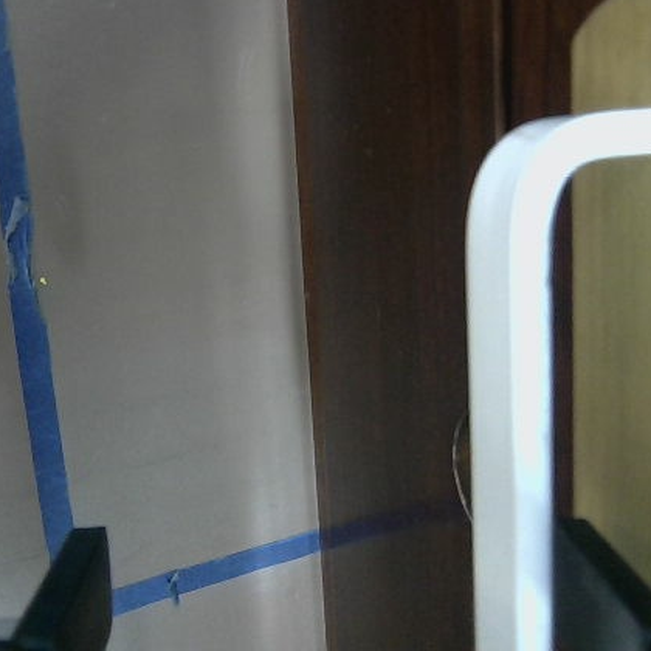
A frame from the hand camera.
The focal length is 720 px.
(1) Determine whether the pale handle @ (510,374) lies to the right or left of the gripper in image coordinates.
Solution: right
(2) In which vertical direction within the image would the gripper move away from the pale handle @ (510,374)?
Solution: down
